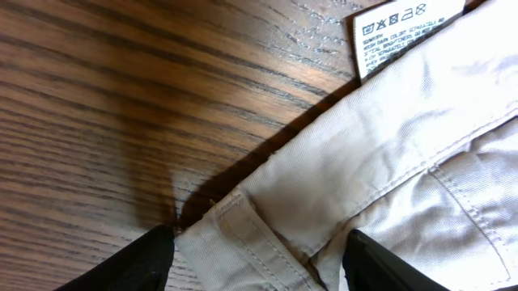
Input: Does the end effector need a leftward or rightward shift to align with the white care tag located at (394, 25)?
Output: Right
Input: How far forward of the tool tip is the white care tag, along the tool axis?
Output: Approx. 1.6 cm
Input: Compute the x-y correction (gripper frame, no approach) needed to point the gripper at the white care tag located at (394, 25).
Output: Right 4.1 cm, up 7.0 cm
